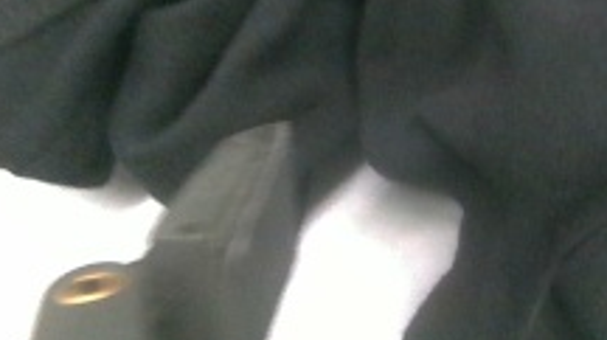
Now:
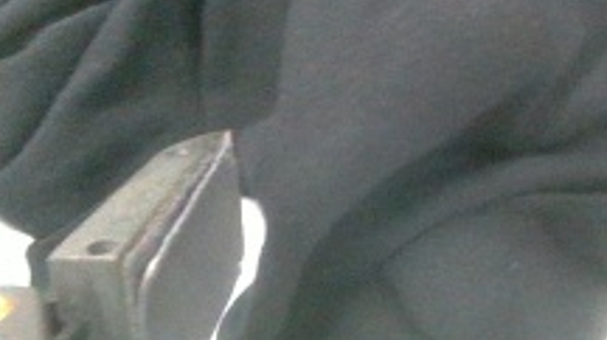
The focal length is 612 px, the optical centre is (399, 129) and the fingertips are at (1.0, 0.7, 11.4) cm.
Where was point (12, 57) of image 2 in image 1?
[177, 5]
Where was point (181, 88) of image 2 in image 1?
[333, 59]
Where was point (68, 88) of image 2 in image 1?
[235, 46]
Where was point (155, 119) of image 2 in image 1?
[310, 91]
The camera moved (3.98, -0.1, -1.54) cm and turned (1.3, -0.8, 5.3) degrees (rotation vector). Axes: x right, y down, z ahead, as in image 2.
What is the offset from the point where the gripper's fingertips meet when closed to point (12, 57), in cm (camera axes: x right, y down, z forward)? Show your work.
Match in image 1: (177, 5)
Lens distortion: small
Without the rotation = (177, 5) rotated by (-1.3, 0.8, -5.3) degrees = (178, 40)
Shift in x = 178 − 12 = 166 px
Pixels from centre = 178 − 399 = -221 px
Depth = (focal length × move right − pixels from centre × move ahead) / shift = (612 × 3.98 − (-221) × (-1.54)) / 166 = (2435.76 − 340.34) / 166 = 2095.42 / 166 = 12.6 cm
Right of the camera = (x − centre x) × depth / focal length = (12 − 399) × 12.6 / 612 = -8.0 cm
Down from the camera = (y − centre y) × depth / focal length = (57 − 129) × 12.6 / 612 = -1.5 cm
Offset = (right, down, depth) − fingertips = (-8.0, -1.5, 12.6) − (1.0, 0.7, 11.4) = (-9.0, -2.2, 1.2) cm
Between the fingers? no
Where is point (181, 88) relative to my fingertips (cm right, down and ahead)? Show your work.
Match in image 1: (333, 59)
Lens distortion: small
Without the rotation = (333, 59) rotated by (-1.3, 0.8, -5.3) degrees = (336, 79)
Shift in x = 336 − 181 = 155 px
Pixels from centre = 336 − 399 = -63 px
Depth = (focal length × move right − pixels from centre × move ahead) / shift = (612 × 3.98 − (-63) × (-1.54)) / 155 = (2435.76 − 97.02) / 155 = 2338.74 / 155 = 15.1 cm
Right of the camera = (x − centre x) × depth / focal length = (181 − 399) × 15.1 / 612 = -5.4 cm
Down from the camera = (y − centre y) × depth / focal length = (88 − 129) × 15.1 / 612 = -1.0 cm
Offset = (right, down, depth) − fingertips = (-5.4, -1.0, 15.1) − (1.0, 0.7, 11.4) = (-6.4, -1.7, 3.7) cm
Between the fingers? no
